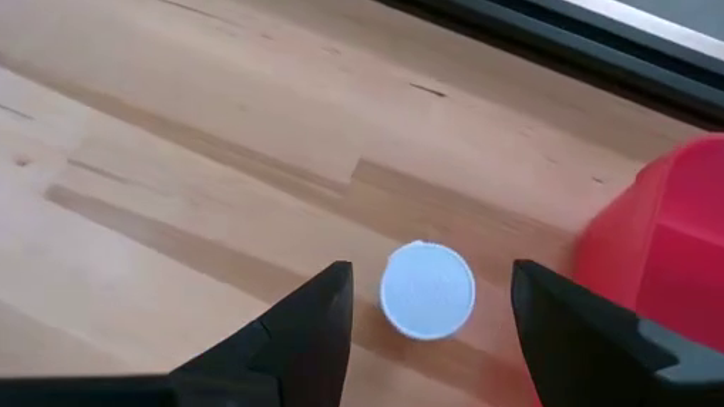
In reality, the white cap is 1.0 inches wide.
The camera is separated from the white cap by 4.9 inches.
